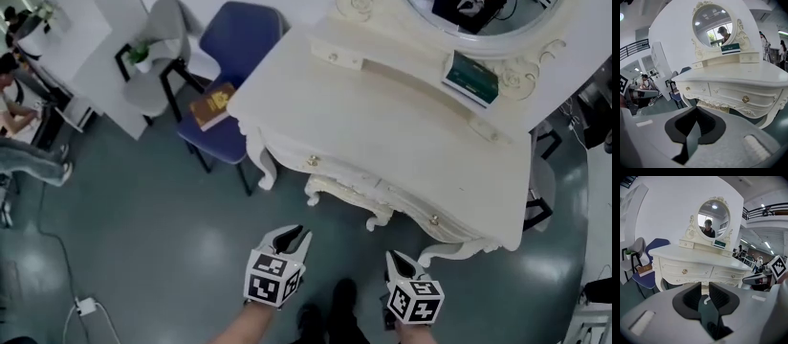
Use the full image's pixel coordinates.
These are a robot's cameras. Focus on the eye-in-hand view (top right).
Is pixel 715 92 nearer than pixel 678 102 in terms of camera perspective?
Yes

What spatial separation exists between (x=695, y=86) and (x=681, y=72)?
77.9 centimetres

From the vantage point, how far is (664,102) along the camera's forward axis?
4.204 ft

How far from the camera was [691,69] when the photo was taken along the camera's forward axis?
68.5cm

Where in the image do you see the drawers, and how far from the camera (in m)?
[729,90], 0.235 m

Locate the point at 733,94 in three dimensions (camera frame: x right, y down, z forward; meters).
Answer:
(0.149, 0.050, 0.229)

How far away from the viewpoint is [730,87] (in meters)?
0.22

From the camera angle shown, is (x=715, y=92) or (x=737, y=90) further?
(x=715, y=92)

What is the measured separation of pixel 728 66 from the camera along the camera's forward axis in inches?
13.52

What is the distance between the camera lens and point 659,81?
105.3 centimetres

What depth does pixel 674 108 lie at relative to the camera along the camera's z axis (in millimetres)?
1029

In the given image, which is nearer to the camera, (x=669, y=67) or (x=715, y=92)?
(x=715, y=92)

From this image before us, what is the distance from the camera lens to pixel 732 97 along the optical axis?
24.5 centimetres

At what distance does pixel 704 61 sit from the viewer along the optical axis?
1.809 feet

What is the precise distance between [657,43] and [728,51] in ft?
5.97

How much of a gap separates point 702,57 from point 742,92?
0.58 meters

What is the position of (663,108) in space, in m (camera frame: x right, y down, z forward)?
(-1.121, 0.713, 1.030)

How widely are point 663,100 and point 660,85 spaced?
628 mm
